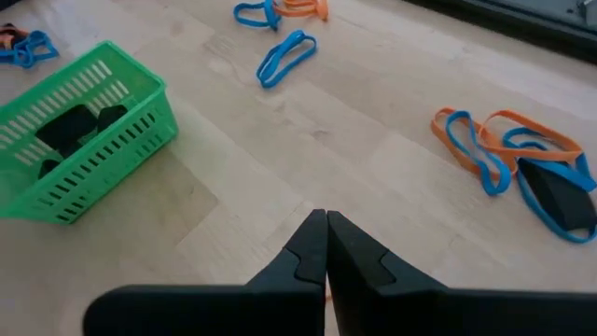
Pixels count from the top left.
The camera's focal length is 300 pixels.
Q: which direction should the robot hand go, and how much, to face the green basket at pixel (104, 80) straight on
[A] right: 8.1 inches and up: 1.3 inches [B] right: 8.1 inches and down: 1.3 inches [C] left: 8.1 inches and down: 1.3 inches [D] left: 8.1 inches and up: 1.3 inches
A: [D]
